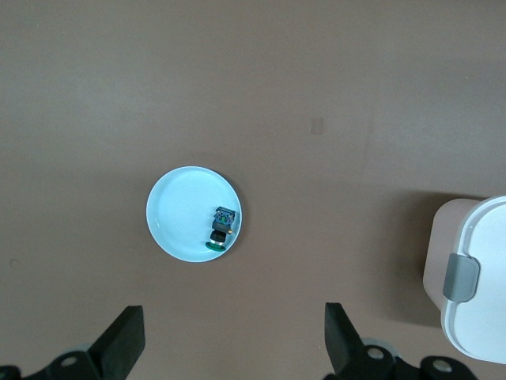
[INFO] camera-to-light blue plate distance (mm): 597
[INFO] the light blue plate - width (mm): 186
